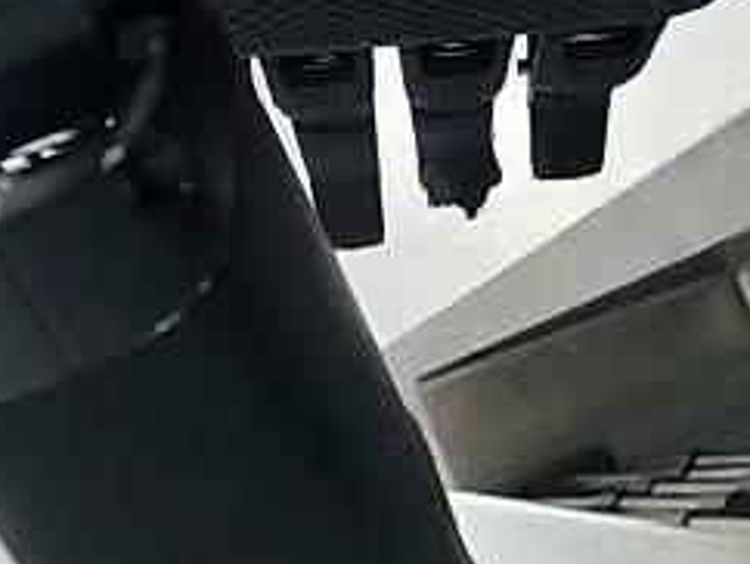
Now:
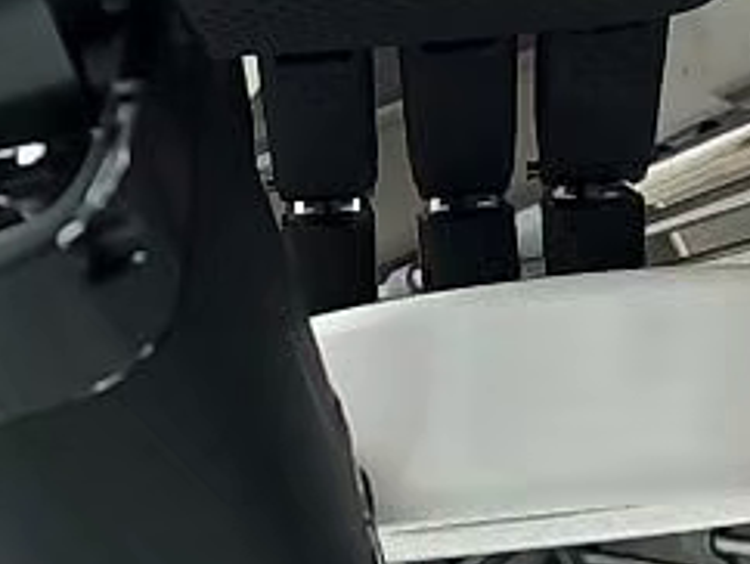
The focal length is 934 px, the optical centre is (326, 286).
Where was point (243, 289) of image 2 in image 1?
on the gripper
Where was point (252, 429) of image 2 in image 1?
on the gripper
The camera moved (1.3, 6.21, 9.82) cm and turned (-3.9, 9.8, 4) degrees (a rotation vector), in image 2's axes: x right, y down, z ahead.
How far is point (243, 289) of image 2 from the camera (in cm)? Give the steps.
Match in image 1: it moves with the camera, so can't triangulate
Estimated depth ≈ 6.6 cm
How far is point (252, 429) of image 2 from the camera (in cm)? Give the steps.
Match in image 1: it moves with the camera, so can't triangulate
Estimated depth ≈ 6.8 cm
